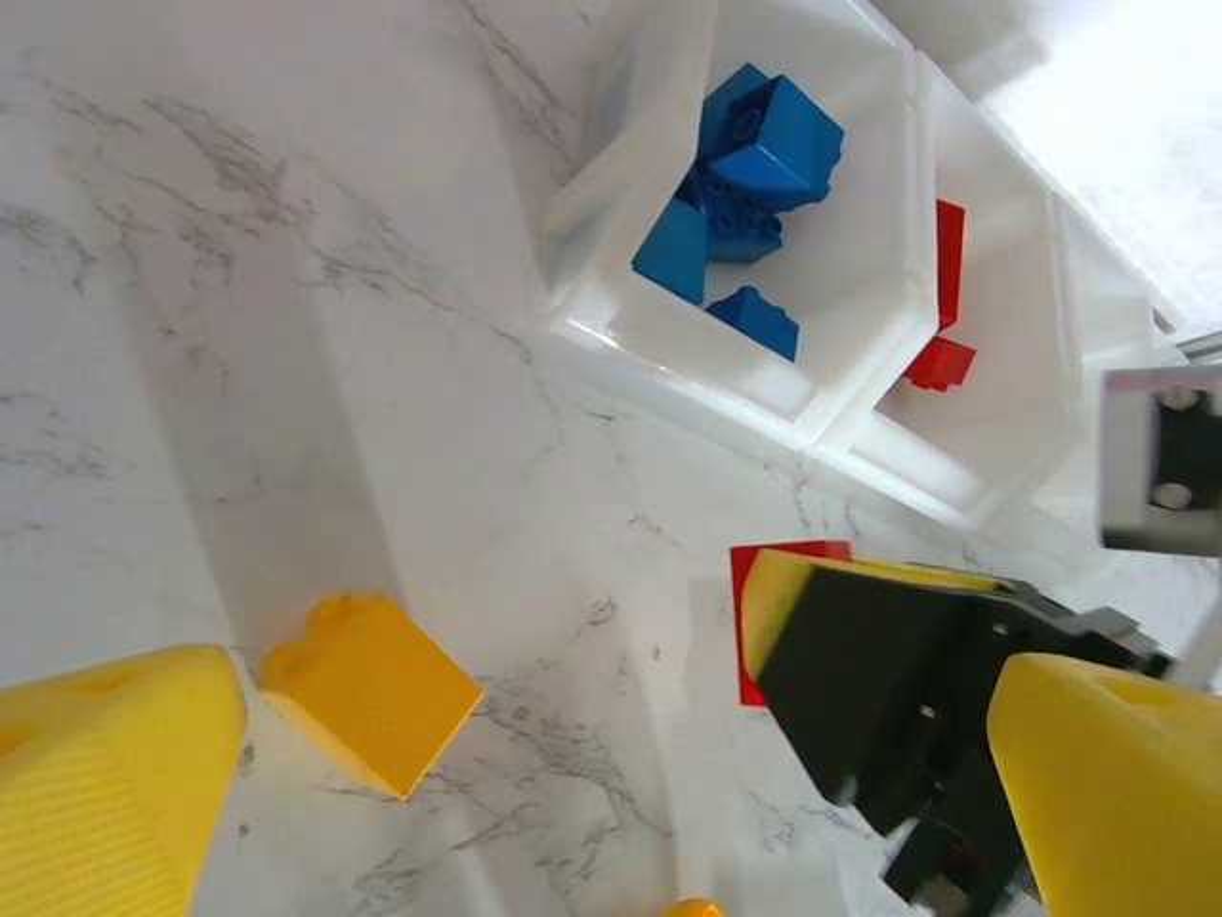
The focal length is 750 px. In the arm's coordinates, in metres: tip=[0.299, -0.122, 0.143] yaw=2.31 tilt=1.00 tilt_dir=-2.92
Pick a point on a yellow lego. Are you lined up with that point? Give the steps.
Yellow lego: at (371, 688)
Where the gripper would land if lowered vertically: (347, 684)
Error right in the picture ≈ 0.006 m
Error up in the picture ≈ -0.001 m
Picture right, in the arm's axes = (cos(yaw), sin(yaw)) = (cos(2.31), sin(2.31)) = (-0.674, 0.739)
Picture up, in the arm's axes = (-sin(yaw), cos(yaw)) = (-0.739, -0.674)
Move = error right × picture right + error up × picture up = 0.006 × (-0.674, 0.739) + (-0.001) × (-0.739, -0.674) = (-0.003, 0.005) m
New position = tip + move = (0.299, -0.122) + (-0.003, 0.005) = (0.296, -0.117) m
Distance to move = √((-0.003)² + 0.005²) = 0.006 m
Lined up (within 0.02 m)? 0.006 < 0.02, so yes
